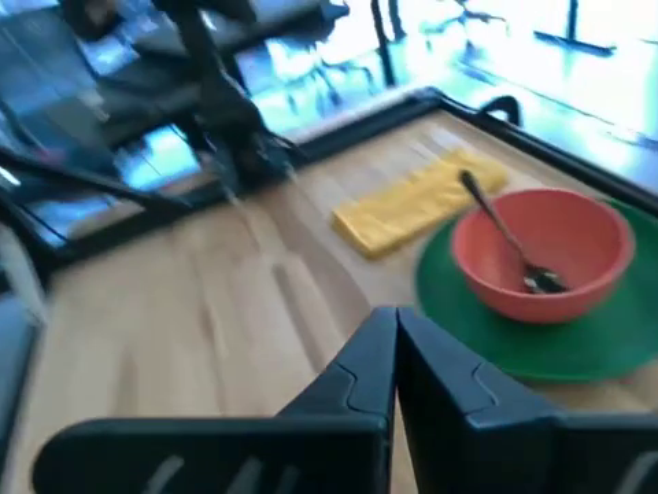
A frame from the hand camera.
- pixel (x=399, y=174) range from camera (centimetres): 72.1
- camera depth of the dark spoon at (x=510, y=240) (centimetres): 46.5
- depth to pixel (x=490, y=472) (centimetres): 4.9
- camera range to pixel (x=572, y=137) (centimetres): 237.3
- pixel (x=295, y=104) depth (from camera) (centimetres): 391.9
